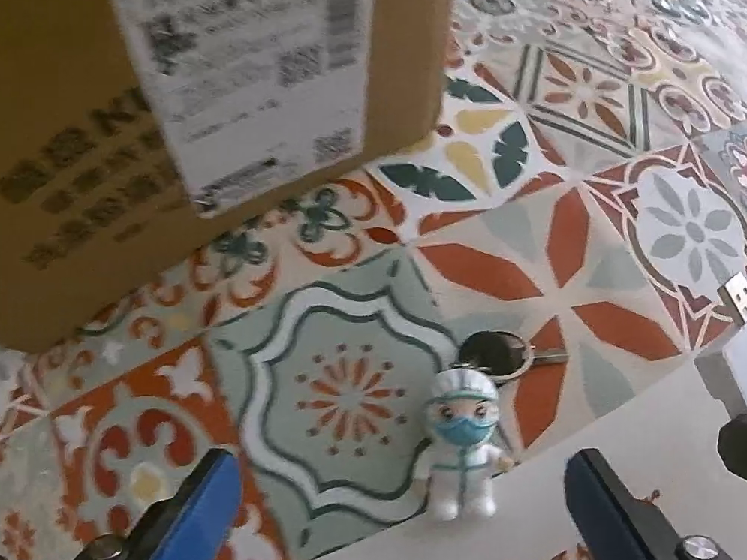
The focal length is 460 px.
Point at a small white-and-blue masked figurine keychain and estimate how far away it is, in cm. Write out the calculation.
Location: (459, 462)
Edges: (455, 518), (480, 371)
Size in the image = √((480 − 455)² + (518 − 371)²) = 149 px
Real size ≈ 5.1 cm
Distance = focal length × real size ÷ size in the image = 460 × 5.1 ÷ 149 = 15.7 cm
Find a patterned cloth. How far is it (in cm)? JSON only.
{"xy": [639, 137], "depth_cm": 21.2}
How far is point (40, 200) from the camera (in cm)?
11.1
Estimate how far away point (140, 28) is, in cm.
8.6
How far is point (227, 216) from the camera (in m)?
0.181
